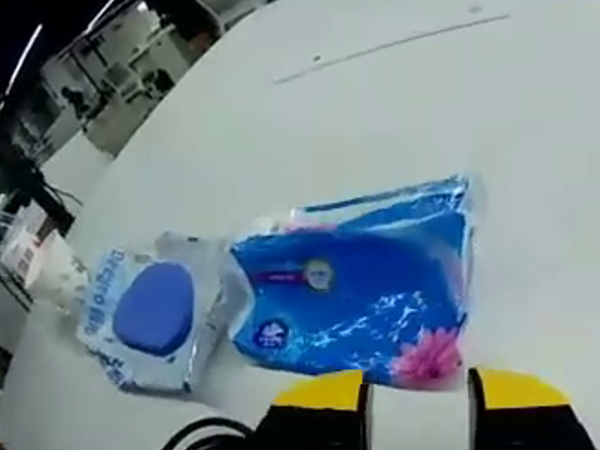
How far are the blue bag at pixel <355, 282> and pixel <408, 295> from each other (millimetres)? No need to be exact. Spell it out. Twenty-nine millimetres.
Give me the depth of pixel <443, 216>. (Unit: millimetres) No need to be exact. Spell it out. One hundred fifty millimetres.
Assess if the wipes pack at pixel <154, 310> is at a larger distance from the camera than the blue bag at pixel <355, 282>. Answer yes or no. Yes.
